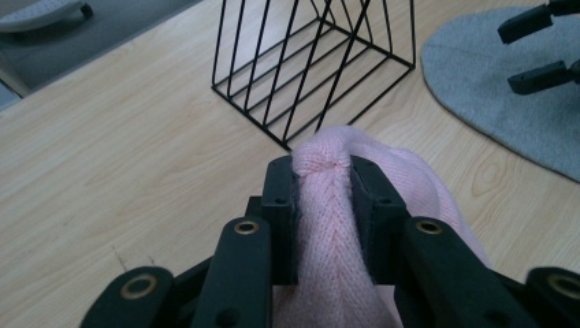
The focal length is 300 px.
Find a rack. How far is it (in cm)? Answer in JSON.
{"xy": [290, 78], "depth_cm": 35.9}
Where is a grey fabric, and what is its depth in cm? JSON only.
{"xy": [469, 63], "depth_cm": 35.0}
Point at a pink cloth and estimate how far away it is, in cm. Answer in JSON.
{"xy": [335, 298], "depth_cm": 7.8}
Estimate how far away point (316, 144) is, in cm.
11.0
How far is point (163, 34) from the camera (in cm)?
42.5
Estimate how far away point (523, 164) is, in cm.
27.9
